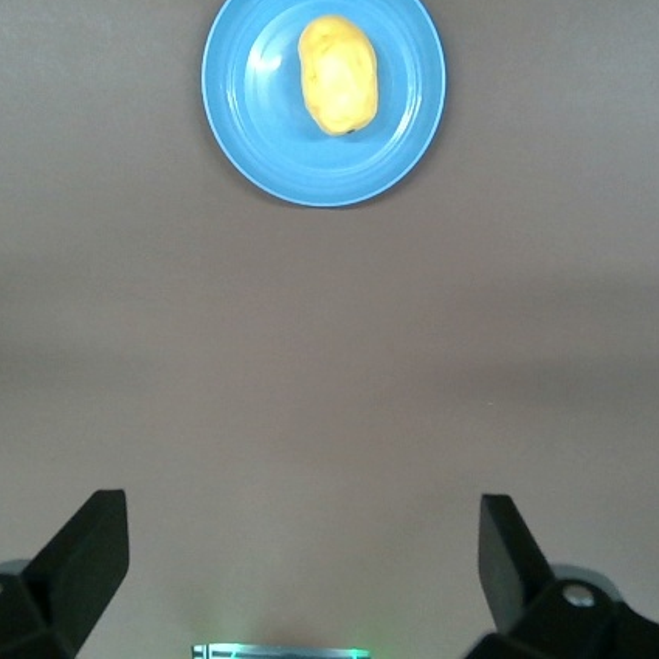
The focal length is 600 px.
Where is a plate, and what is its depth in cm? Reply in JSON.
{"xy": [262, 124], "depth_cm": 51.1}
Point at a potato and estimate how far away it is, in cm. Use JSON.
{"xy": [338, 78], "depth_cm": 46.1}
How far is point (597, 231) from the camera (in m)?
0.538
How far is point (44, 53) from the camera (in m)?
0.505
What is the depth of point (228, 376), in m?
0.574
